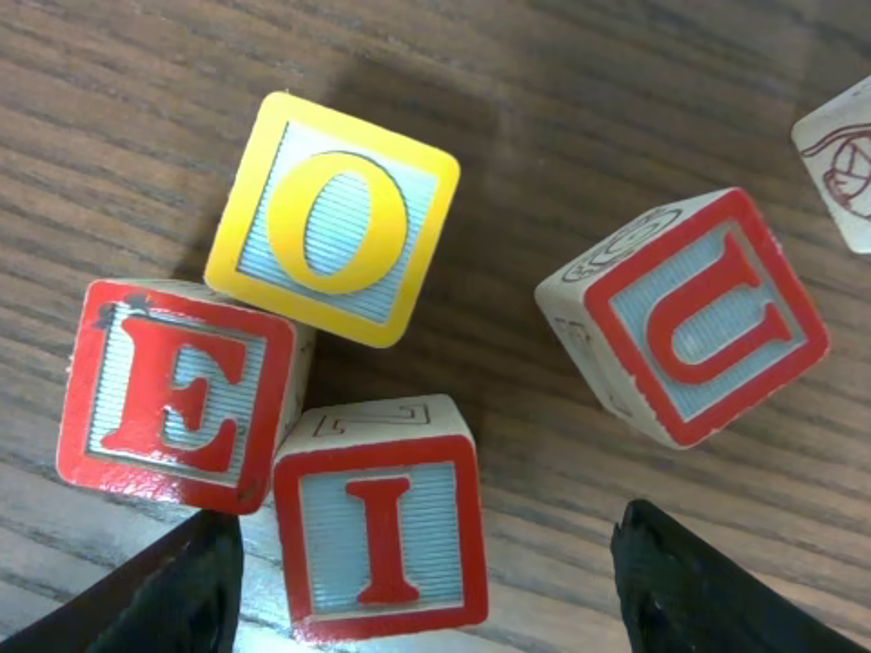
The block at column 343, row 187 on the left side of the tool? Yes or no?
yes
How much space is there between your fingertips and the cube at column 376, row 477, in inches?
~0.6 in
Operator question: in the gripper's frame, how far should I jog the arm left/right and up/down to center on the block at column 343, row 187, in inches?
left: 0.4 in and up: 2.1 in
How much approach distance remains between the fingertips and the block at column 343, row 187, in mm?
~12 mm
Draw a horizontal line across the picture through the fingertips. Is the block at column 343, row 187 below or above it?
above
